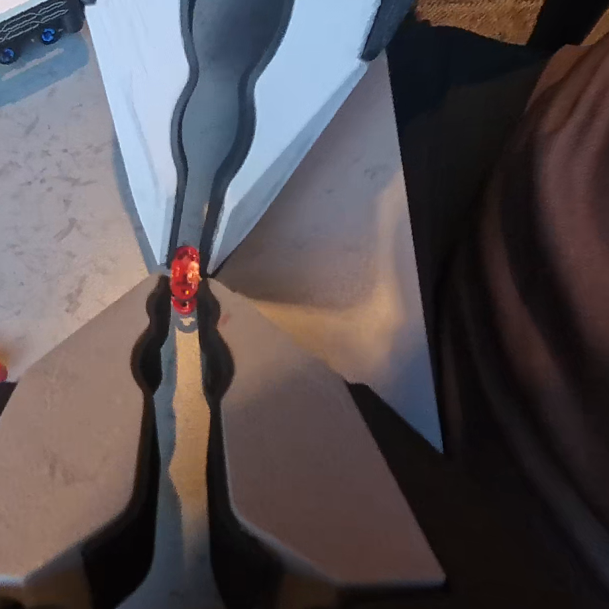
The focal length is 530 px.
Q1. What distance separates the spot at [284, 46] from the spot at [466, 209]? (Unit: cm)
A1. 19.1 centimeters

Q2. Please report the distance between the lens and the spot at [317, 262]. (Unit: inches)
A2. 6.8 inches

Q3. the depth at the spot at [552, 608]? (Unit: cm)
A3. 6.8 centimeters

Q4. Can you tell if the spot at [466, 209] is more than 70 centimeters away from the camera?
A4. no

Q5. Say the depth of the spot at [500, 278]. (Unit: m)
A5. 0.233 meters

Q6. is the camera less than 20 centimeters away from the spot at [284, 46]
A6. yes

